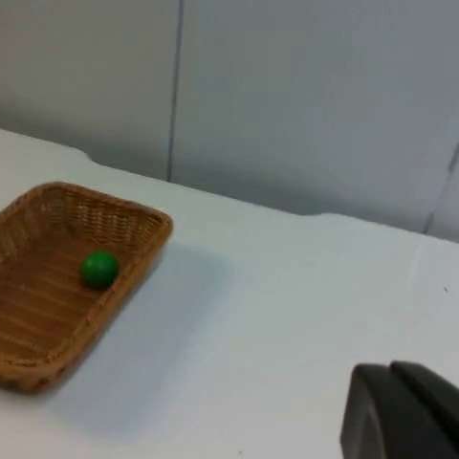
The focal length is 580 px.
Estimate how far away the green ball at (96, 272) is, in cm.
68.4
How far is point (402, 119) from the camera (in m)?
0.784
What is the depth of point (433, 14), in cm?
70.2
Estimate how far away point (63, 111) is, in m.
1.005
